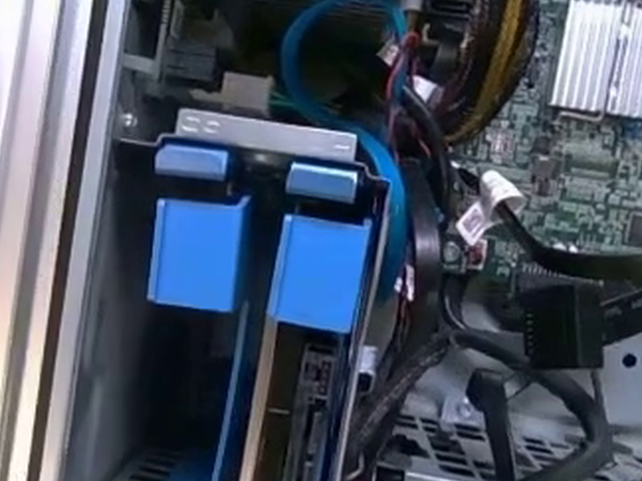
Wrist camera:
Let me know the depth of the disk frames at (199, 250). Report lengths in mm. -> 190 millimeters
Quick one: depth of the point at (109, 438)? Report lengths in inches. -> 9 inches
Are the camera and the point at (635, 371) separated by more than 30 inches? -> no
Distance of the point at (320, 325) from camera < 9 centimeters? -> no
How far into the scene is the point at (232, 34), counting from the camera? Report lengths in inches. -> 10 inches
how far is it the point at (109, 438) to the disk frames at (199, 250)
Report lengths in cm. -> 8 centimeters
